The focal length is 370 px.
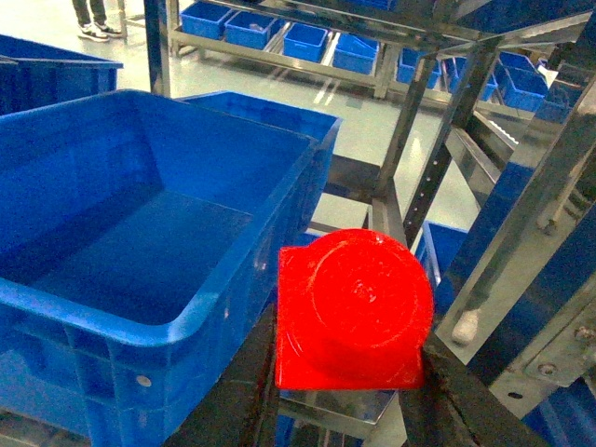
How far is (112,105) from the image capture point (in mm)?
557

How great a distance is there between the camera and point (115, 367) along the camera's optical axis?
0.22 m

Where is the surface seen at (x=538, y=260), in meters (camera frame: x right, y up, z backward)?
(0.147, -0.017, -0.229)

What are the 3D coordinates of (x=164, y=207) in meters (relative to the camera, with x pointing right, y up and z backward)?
(-0.229, 0.042, -0.620)

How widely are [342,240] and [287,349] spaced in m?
0.03

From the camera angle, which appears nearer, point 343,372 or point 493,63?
point 343,372

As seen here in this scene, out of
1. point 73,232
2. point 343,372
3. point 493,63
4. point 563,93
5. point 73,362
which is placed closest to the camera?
point 343,372

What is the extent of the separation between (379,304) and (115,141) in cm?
62.1

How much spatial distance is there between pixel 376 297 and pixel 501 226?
18.5 cm

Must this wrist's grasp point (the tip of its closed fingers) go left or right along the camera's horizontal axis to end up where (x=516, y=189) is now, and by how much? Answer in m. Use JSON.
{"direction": "right", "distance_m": 0.115}

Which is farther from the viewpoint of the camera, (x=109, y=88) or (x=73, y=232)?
(x=109, y=88)

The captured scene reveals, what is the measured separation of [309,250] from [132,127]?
624 mm

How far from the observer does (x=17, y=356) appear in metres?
0.24

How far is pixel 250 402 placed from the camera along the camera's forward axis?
0.220ft

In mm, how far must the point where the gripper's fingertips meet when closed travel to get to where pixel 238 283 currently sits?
197

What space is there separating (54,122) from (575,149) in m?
0.53

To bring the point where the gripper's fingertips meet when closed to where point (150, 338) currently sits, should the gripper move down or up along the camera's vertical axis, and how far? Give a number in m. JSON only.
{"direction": "down", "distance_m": 0.034}

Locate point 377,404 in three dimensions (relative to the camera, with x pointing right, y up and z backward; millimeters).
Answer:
(80, -183, -394)

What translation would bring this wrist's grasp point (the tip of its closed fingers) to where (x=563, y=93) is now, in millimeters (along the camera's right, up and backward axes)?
(123, 93, -86)

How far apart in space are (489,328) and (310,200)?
0.42m

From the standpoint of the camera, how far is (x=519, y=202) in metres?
0.21

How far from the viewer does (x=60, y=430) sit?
0.29 meters

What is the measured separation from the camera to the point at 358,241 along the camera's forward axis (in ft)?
0.25

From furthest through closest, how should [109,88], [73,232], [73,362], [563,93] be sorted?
1. [109,88]
2. [73,232]
3. [73,362]
4. [563,93]

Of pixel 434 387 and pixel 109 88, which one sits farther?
pixel 109 88

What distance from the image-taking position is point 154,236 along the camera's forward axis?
55.3cm

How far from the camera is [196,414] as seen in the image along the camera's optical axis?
65 millimetres
